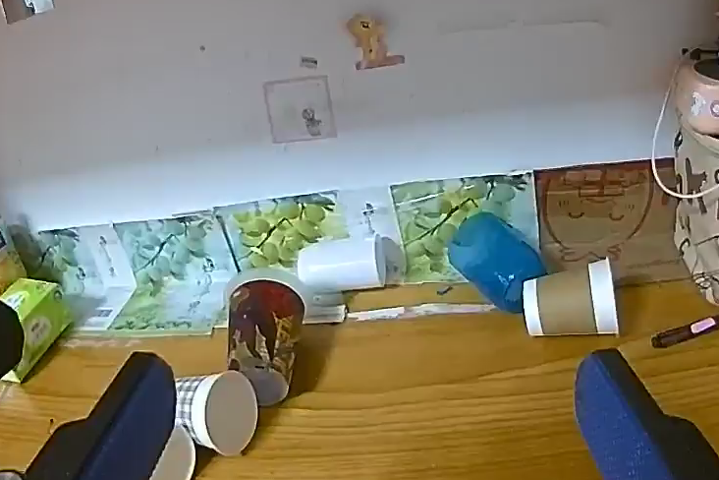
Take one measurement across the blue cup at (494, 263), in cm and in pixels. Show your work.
Actual size ≈ 6.8 cm
Endpoints: (474, 285), (521, 236)
Size in pixels = √((521 - 474)² + (285 - 236)²) = 68 px
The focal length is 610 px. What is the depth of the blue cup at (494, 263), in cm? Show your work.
Distance from the camera = focal length × actual size / size in pixels = 610 × 6.8 / 68 = 61.0 cm
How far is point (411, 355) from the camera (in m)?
0.558
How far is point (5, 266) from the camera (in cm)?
69.7
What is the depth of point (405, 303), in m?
0.633
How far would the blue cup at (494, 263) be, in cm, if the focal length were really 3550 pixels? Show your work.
Distance from the camera = focal length × actual size / size in pixels = 3550 × 6.8 / 68 = 355.0 cm
